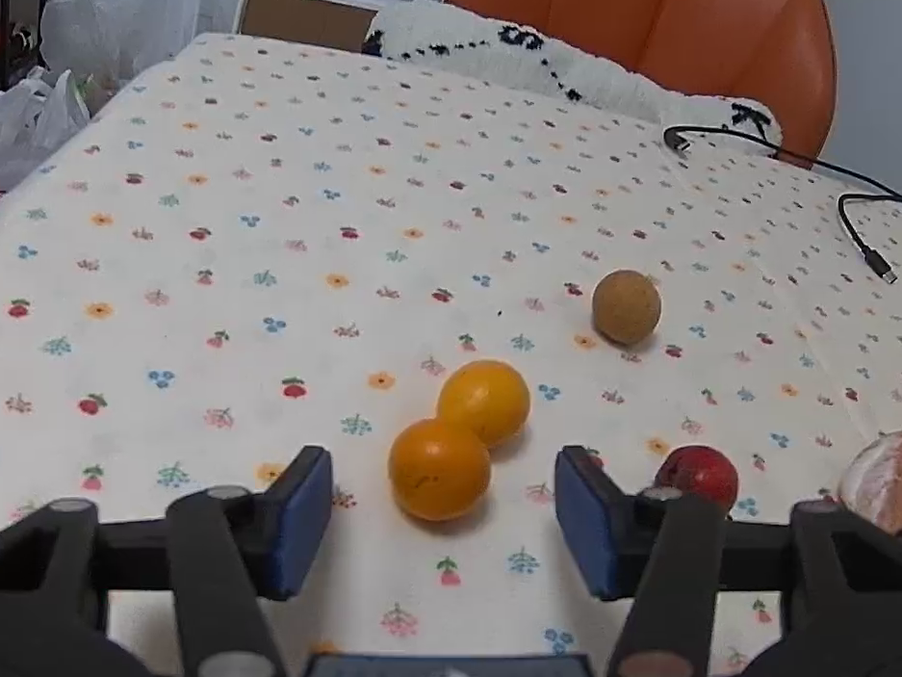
Query: Give the 3D distance separating the tiny orange fruit at x=436, y=463 and the peeled pink segment at x=896, y=481.
Result: roughly 16 centimetres
Query: which of the tiny orange fruit at x=436, y=463 and the peeled pink segment does the camera see from farther away
Result: the peeled pink segment
